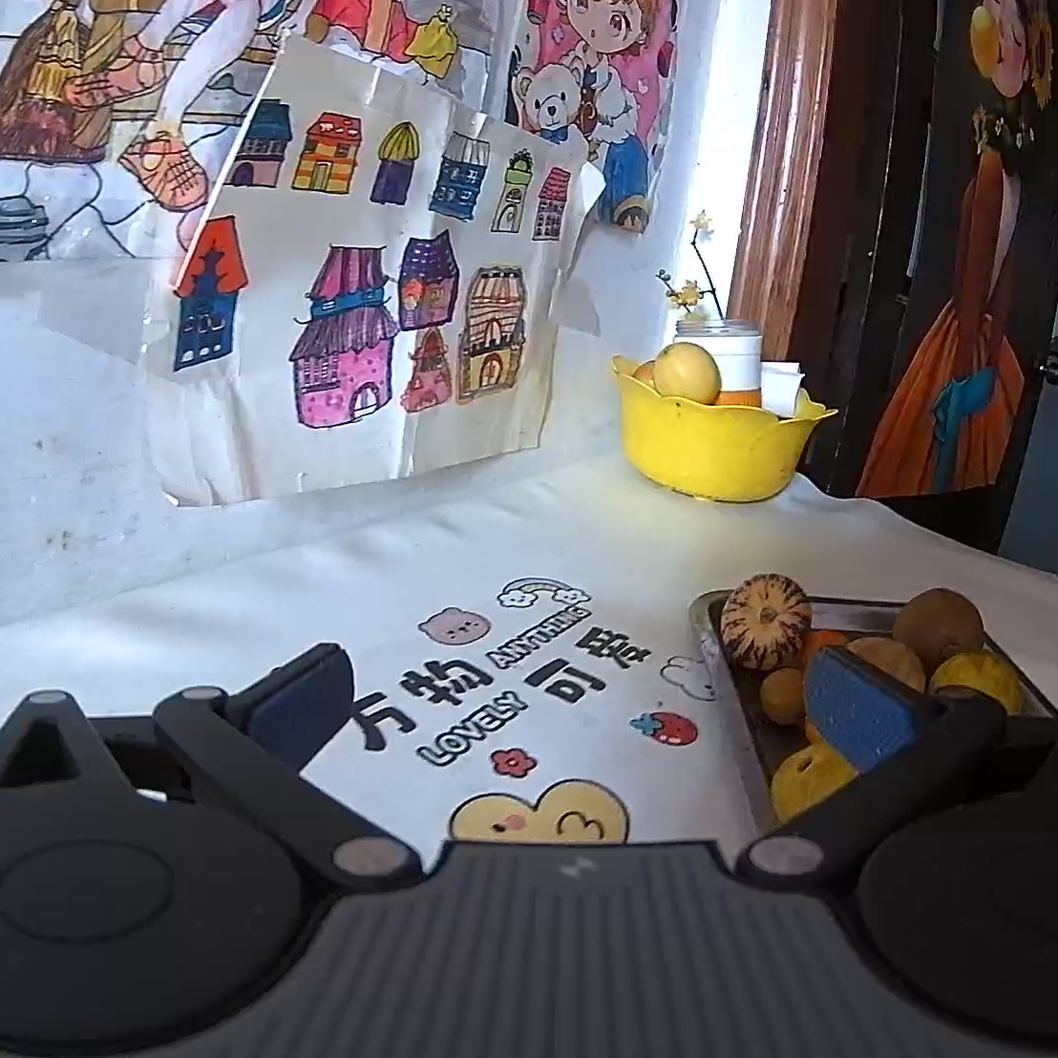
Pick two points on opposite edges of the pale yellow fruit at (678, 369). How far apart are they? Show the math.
Physical size ≈ 5.7 cm
Endpoints: (653, 364), (720, 378)
Size in the image = √((720 − 653)² + (378 − 364)²) = 68 px
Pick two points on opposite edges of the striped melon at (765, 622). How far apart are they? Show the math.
Physical size ≈ 4.8 cm
Endpoints: (720, 622), (811, 622)
Size in the image = 811 − 720 = 91 px
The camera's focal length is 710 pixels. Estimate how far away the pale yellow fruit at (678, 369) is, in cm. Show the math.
Depth = focal length × physical size / size in the image = 710 × 5.7 / 68 = 59.5 cm
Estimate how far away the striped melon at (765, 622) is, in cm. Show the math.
Depth = focal length × physical size / size in the image = 710 × 4.8 / 91 = 37.5 cm
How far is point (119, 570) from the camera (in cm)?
31.9
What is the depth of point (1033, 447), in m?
1.542
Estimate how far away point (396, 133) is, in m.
0.380
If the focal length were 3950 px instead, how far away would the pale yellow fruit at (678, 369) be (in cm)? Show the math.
Depth = focal length × physical size / size in the image = 3950 × 5.7 / 68 = 331.1 cm
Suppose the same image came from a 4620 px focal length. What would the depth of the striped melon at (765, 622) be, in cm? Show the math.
Depth = focal length × physical size / size in the image = 4620 × 4.8 / 91 = 243.7 cm
